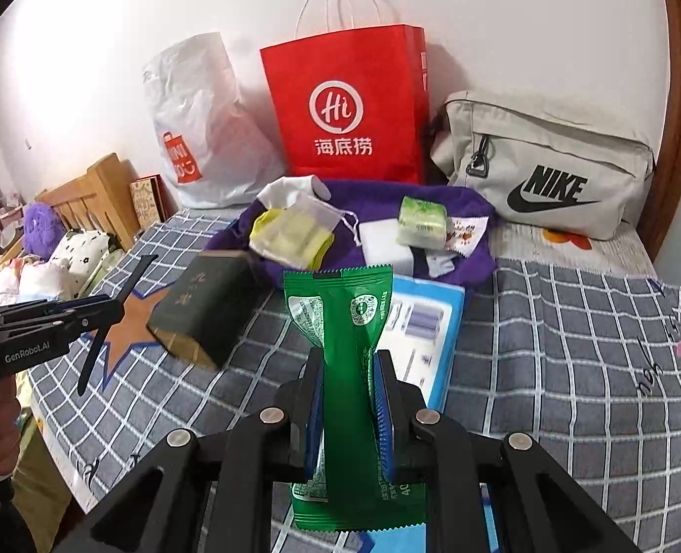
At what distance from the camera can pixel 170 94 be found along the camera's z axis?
0.371m

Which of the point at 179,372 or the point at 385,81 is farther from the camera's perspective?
the point at 385,81

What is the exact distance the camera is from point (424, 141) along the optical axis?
425 millimetres

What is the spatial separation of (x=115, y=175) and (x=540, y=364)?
1.158m

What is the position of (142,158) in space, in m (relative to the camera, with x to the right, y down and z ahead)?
(-0.634, -0.376, 0.770)

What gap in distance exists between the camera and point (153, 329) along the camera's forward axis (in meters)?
0.266

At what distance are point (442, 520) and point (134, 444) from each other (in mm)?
322

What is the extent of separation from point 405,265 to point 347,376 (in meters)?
0.223

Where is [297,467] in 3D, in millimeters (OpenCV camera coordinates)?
(-11, 46, 63)

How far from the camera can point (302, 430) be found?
73 mm

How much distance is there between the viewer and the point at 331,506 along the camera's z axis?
8.5 centimetres

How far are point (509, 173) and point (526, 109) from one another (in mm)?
97

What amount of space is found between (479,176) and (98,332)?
0.464m

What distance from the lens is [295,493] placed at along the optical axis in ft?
0.292

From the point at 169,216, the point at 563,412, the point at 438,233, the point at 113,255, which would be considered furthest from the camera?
the point at 113,255

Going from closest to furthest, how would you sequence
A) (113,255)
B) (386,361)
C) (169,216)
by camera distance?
(386,361) → (169,216) → (113,255)

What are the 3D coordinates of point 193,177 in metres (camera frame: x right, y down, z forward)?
(-0.260, -0.174, 0.474)

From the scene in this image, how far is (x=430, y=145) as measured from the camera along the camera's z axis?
44.0 cm

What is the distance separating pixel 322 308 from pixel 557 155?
0.382 m

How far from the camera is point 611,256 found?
311 millimetres

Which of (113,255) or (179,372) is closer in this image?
(179,372)

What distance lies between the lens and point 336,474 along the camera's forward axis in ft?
0.296

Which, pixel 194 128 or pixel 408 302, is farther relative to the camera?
pixel 194 128
